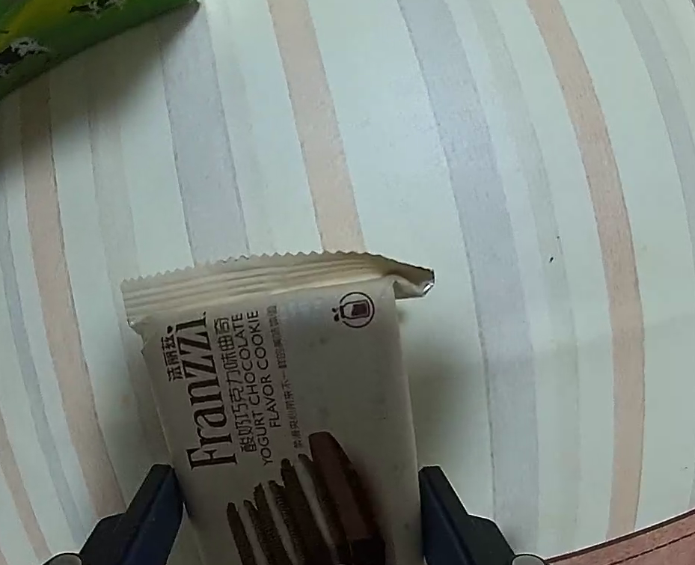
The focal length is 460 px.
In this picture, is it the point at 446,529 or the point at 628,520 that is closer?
the point at 446,529

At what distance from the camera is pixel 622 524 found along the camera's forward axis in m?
0.122

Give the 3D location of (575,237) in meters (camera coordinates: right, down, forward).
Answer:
(0.065, -0.015, 0.120)

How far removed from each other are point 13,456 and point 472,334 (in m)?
0.163

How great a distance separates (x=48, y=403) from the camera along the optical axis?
126mm

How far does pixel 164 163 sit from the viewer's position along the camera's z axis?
4.84 inches

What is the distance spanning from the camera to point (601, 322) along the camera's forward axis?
0.120 m

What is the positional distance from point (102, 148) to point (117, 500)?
0.378 feet

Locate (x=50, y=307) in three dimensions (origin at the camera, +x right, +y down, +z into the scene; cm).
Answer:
(-9.3, 0.5, 12.5)

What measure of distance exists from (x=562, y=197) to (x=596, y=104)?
0.034 m

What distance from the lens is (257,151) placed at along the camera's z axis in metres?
0.121

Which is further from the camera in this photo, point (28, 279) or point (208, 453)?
point (28, 279)

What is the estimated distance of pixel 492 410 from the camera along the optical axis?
122 millimetres

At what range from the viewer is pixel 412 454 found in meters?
0.089

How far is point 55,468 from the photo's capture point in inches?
4.99

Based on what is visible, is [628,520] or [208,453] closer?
[208,453]

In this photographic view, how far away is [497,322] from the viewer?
12.1cm

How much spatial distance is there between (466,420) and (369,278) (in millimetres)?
61

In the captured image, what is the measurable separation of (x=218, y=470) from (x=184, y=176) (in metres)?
0.080

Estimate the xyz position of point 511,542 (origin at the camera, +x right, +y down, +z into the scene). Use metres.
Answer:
(0.055, 0.080, 0.124)

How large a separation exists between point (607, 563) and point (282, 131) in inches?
7.01
